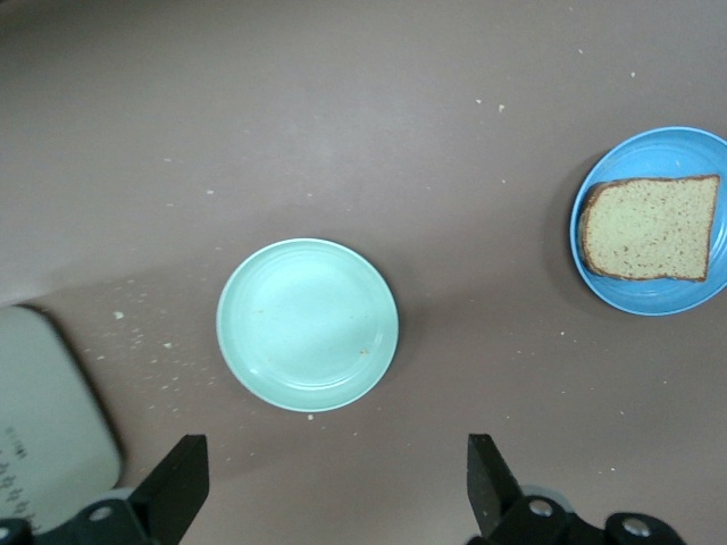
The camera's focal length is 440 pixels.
Q1. The toaster at (x=46, y=420): left or right of the hand?
A1. Left, no doubt.

Q2. Do I correct left or right to get aligned with the green plate at (x=306, y=325)?
A2. Left, I think.

Q3. Would the gripper still be short of the green plate at (x=306, y=325) after advancing 17 centimeters in the direction it points? (yes/no)
A3. yes

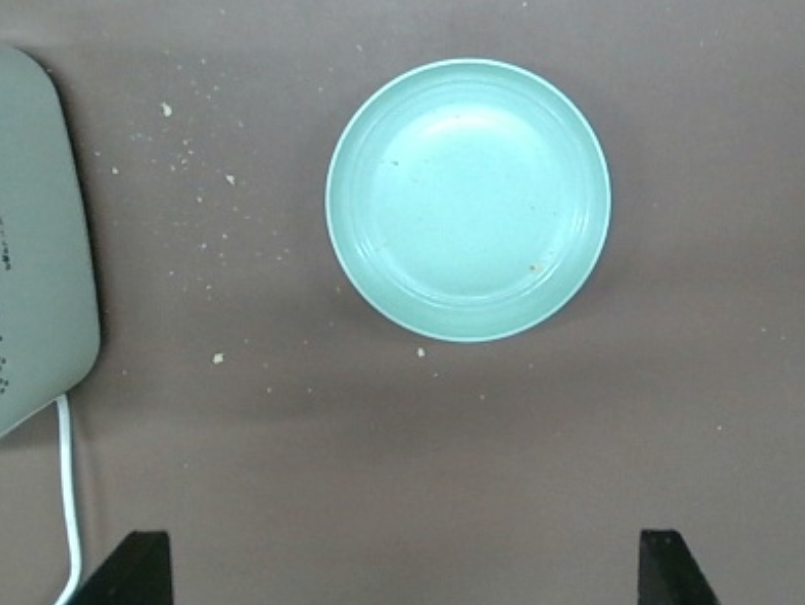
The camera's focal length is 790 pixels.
Q4. The pale green plate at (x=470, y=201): left or right of the hand?
A4. Right, no doubt.

Q5. Do I correct left or right to get aligned with the toaster?
A5. Left, I think.

Q6. Would the gripper still be short of the pale green plate after advancing 20 centimeters in the direction it points? (yes/no)
A6. yes

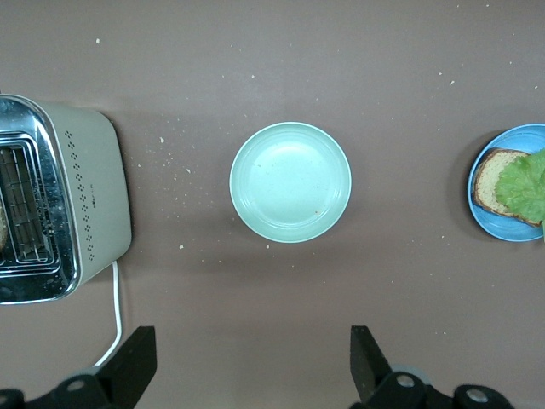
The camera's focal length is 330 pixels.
Q7. The pale green plate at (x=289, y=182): left or right of the hand?
A7. Right, no doubt.

Q8. Would the gripper still be short of the pale green plate after advancing 30 centimeters in the direction it points? (yes/no)
A8. yes

